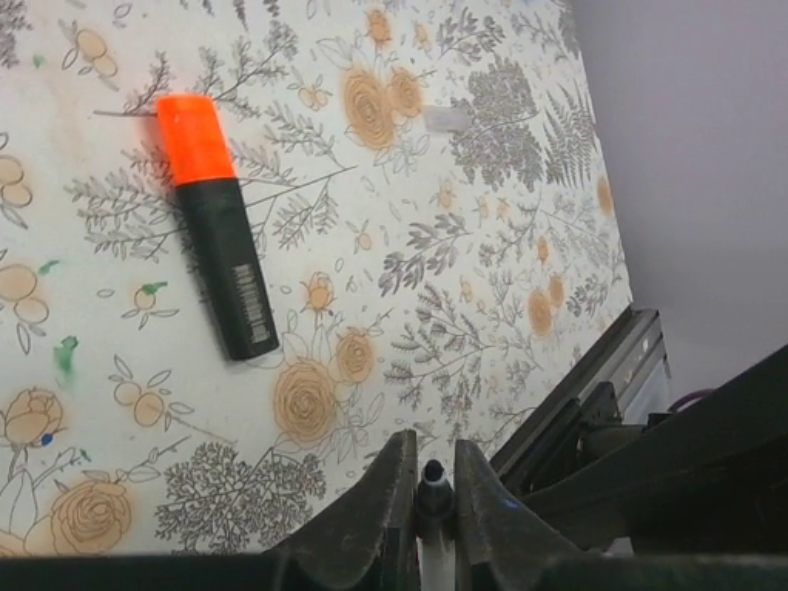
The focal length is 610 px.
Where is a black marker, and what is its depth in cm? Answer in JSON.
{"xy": [208, 192], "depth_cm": 23.6}
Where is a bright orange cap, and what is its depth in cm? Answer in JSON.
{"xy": [187, 116], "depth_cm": 23.1}
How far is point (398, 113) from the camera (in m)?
0.361
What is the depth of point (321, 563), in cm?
7.2
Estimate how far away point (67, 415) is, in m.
0.204
